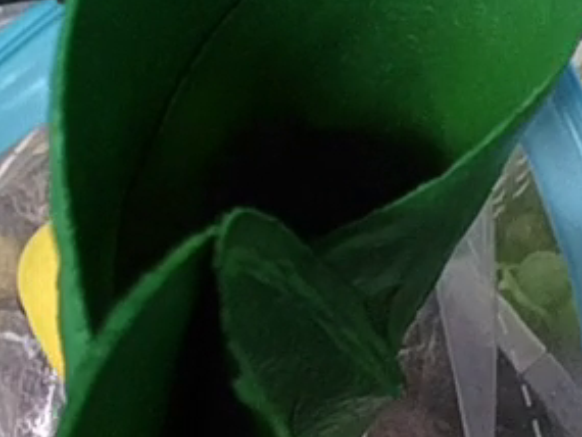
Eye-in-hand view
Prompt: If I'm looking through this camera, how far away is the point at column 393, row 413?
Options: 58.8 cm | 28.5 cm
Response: 28.5 cm

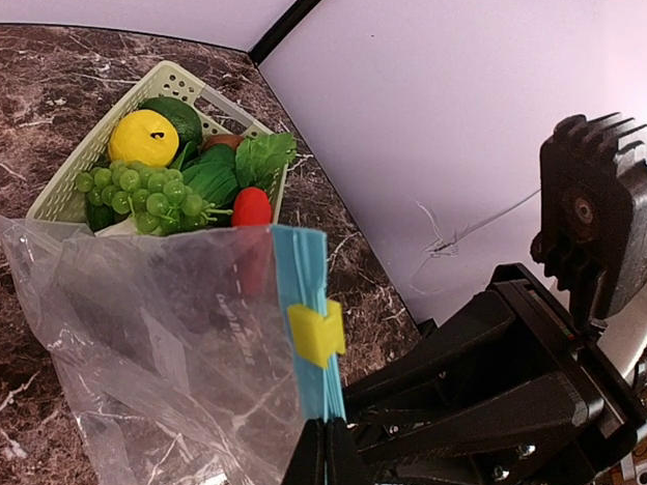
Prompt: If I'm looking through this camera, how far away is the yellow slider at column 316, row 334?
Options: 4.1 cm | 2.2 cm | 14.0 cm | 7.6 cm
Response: 7.6 cm

